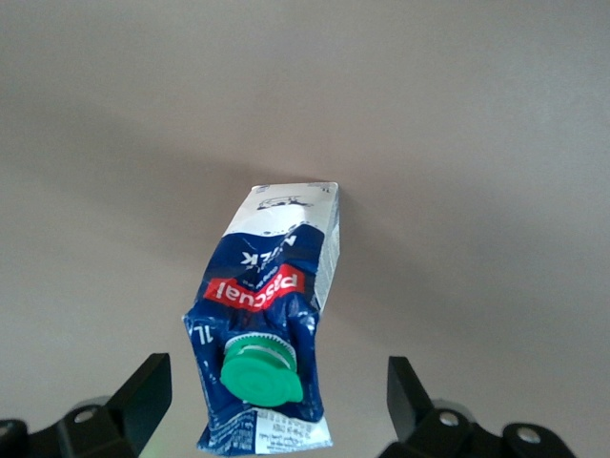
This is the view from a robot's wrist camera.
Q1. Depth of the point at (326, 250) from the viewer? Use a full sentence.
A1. The point at (326, 250) is at a depth of 24 cm.

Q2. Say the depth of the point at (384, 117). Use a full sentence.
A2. From the viewpoint of this photo, the point at (384, 117) is 29 cm away.

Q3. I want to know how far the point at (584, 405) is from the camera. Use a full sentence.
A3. From the viewpoint of this photo, the point at (584, 405) is 39 cm away.

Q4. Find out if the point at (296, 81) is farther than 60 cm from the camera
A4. No

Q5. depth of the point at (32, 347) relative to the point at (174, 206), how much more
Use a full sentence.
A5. Taking the point at (174, 206) as the reference, the point at (32, 347) is farther away by 9 cm.

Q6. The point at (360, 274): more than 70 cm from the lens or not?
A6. No

